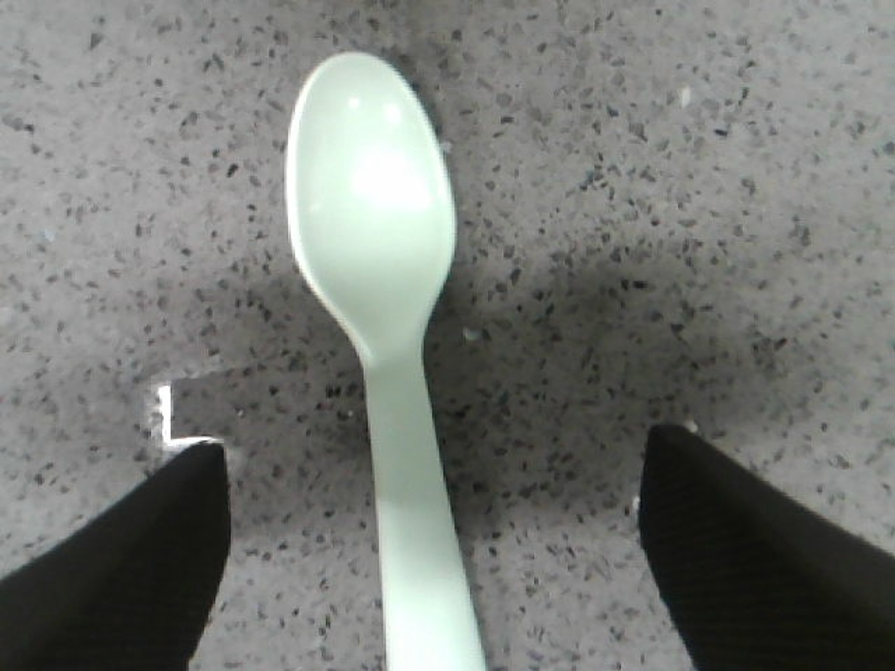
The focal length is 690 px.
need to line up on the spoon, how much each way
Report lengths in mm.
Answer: 12 to the left; 44 up
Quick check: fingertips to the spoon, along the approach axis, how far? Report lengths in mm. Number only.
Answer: 33
